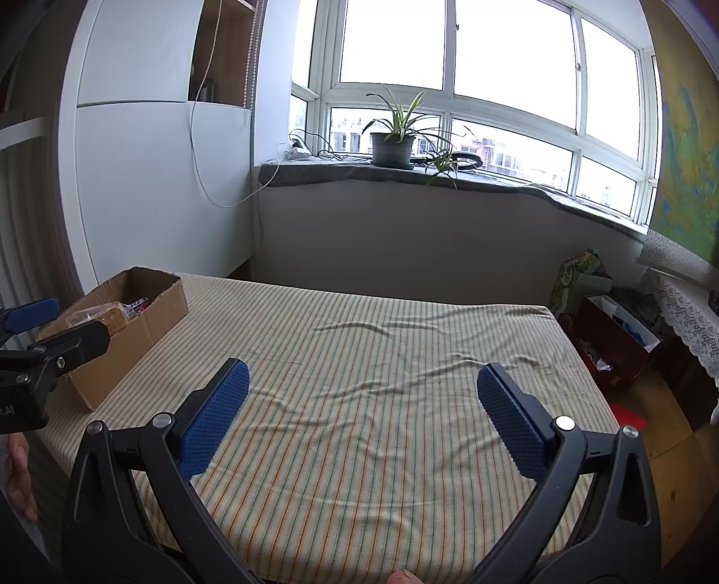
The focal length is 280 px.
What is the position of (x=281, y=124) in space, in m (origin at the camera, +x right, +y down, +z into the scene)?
(-0.315, -0.632, 0.937)

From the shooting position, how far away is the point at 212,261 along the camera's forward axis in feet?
2.33

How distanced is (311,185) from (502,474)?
836 mm

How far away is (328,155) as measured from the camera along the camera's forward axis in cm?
119.6

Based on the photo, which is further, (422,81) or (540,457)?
(422,81)

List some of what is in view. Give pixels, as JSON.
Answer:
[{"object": "red box", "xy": [616, 341]}]

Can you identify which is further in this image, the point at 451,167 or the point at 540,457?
the point at 451,167

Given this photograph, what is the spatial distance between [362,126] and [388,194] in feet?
2.87

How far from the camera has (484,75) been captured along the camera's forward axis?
1.12 m

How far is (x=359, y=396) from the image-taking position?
0.29m

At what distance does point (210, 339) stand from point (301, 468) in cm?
23.2

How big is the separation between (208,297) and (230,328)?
0.372ft

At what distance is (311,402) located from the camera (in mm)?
277

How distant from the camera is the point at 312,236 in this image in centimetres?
88.0

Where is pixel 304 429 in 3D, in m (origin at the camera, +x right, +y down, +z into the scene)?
(-0.056, 0.144, 0.244)

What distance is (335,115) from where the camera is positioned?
137.6 centimetres

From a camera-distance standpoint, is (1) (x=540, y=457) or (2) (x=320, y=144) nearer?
(1) (x=540, y=457)

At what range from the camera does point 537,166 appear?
1.32 m
